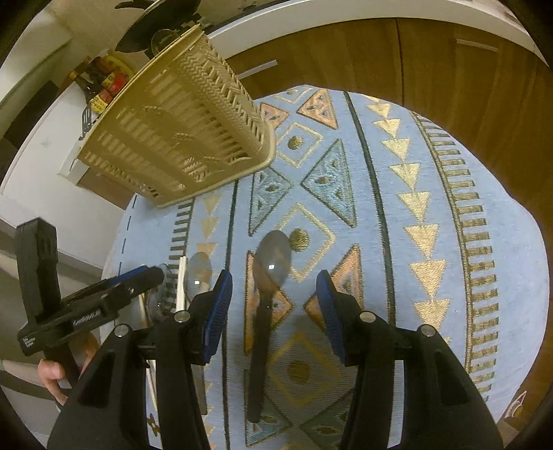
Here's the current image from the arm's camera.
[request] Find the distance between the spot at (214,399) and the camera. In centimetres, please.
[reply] Roughly 14.0 cm.
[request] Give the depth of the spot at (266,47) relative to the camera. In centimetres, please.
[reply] I'd estimate 25.3 cm.
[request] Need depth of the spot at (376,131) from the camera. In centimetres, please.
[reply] I'd say 16.7 cm.
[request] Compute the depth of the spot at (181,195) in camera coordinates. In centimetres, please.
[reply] I'd estimate 23.9 cm.
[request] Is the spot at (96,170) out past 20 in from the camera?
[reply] no
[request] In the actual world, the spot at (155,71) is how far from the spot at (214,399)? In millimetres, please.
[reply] I'd say 265 mm.
